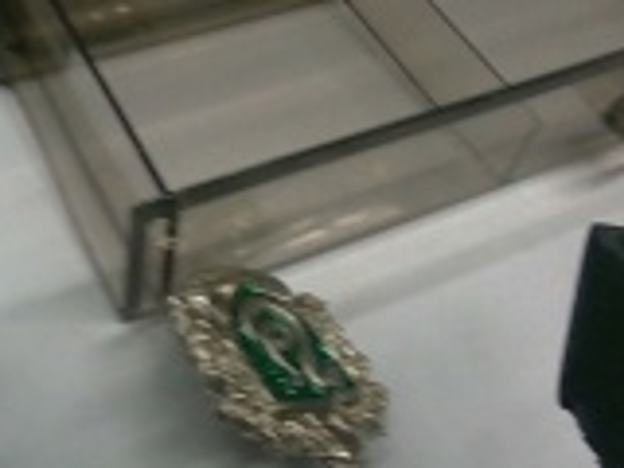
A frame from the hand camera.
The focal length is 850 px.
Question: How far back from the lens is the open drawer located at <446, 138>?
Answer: Looks like 143 mm.

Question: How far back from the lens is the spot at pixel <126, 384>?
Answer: Looks like 131 mm.

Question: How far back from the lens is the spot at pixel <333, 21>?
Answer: Looks like 193 mm.

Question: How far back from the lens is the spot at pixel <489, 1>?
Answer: Looks like 208 mm.

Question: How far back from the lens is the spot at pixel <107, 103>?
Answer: Looks like 126 mm.

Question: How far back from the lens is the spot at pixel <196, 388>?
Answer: Looks like 133 mm.

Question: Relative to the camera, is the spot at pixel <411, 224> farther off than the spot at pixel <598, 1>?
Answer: No

